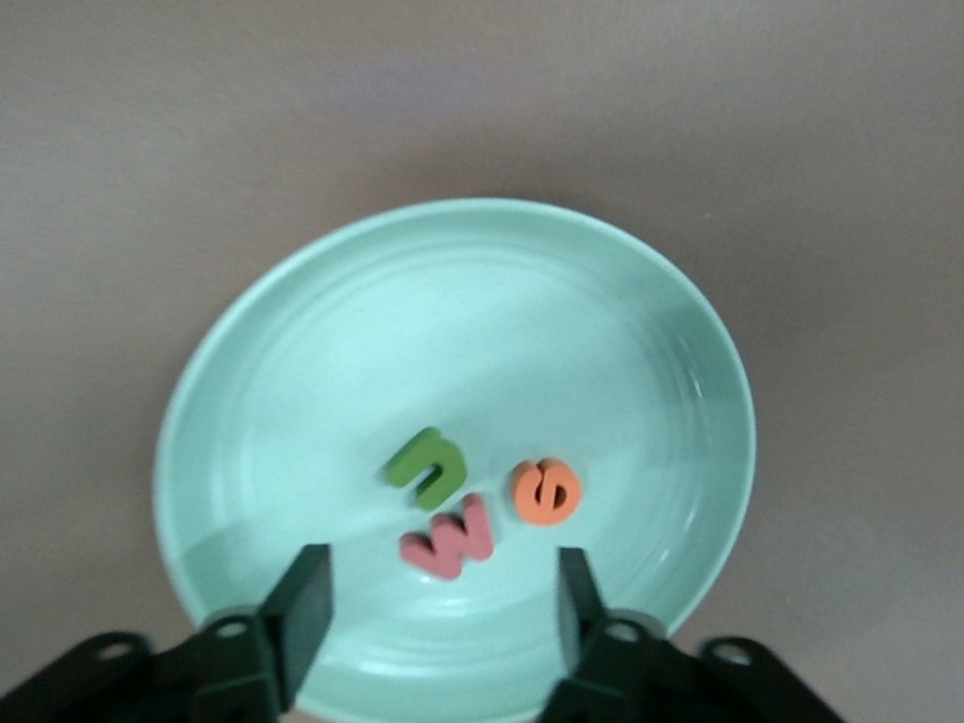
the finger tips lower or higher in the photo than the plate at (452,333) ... Lower.
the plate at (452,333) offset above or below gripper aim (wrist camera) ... Up by 0.066 m.
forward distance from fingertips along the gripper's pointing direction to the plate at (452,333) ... 0.037 m.
